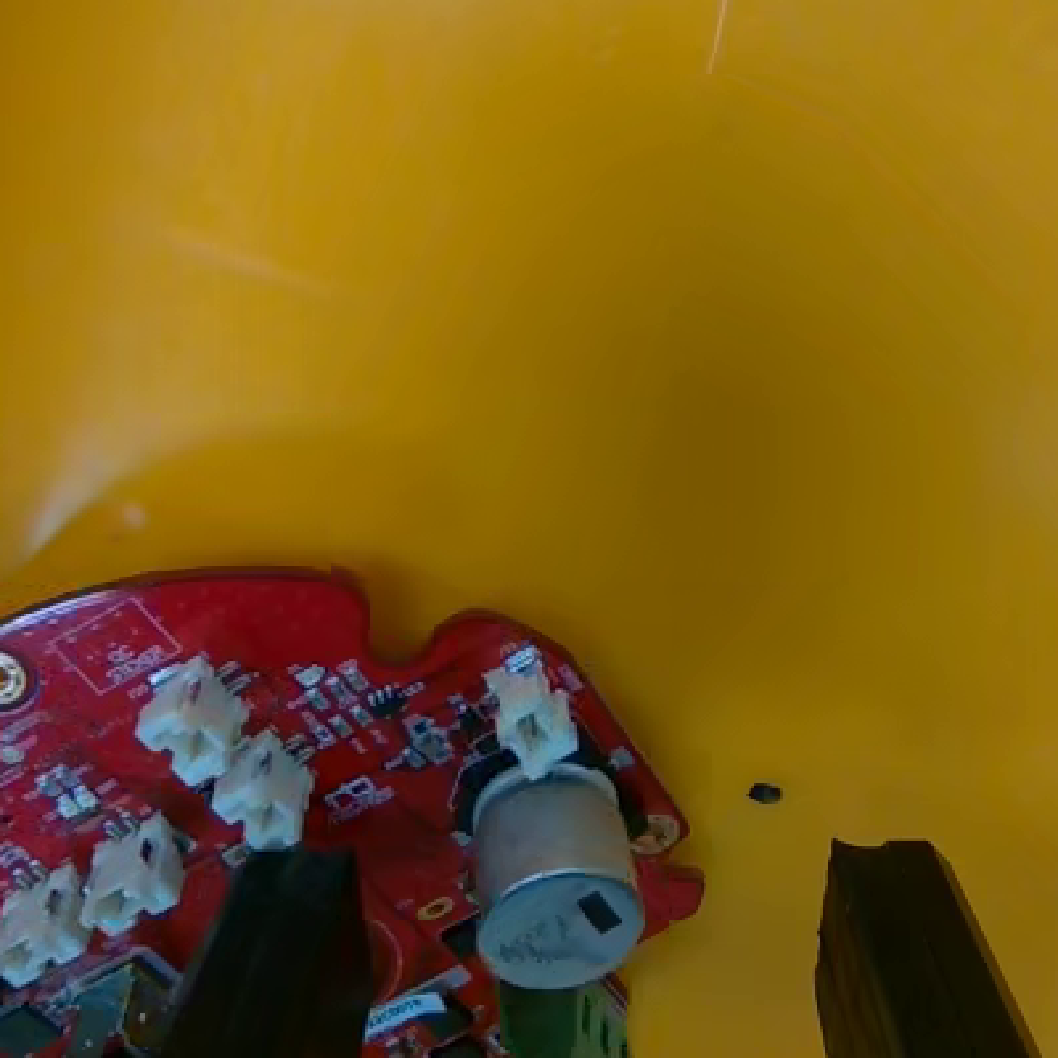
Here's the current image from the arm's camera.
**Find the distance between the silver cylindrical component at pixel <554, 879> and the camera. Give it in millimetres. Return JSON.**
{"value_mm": 94}

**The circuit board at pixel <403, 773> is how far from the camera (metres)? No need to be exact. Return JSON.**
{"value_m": 0.10}

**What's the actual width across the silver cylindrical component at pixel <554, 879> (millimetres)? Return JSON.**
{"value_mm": 15}

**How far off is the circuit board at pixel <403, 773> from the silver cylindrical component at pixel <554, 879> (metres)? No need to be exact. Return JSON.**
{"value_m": 0.02}

